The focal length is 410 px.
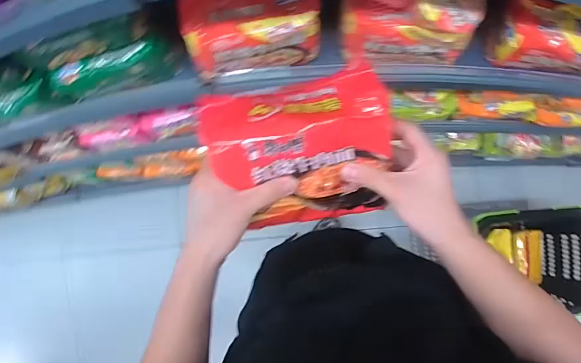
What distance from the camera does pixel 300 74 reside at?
66.7 cm

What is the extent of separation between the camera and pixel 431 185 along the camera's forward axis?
0.411 meters

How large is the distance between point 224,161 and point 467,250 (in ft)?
0.898

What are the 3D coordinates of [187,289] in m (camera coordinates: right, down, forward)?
(-0.114, 0.112, 0.418)

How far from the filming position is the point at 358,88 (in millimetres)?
427

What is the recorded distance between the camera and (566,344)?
337 millimetres

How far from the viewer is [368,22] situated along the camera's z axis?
564 mm

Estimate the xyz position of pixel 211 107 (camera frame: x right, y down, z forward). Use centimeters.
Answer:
(-9.2, -8.7, 46.2)

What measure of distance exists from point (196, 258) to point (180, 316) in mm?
66

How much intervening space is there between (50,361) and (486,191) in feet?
7.193

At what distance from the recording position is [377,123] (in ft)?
1.356

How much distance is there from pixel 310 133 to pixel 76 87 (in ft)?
1.516

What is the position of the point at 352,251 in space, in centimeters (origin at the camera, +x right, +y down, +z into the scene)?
(8.0, 9.0, 51.3)

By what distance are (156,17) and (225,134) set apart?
0.902 feet

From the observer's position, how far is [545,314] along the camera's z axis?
1.167 feet

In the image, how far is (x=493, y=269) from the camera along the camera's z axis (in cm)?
38.0

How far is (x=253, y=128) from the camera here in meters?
0.424
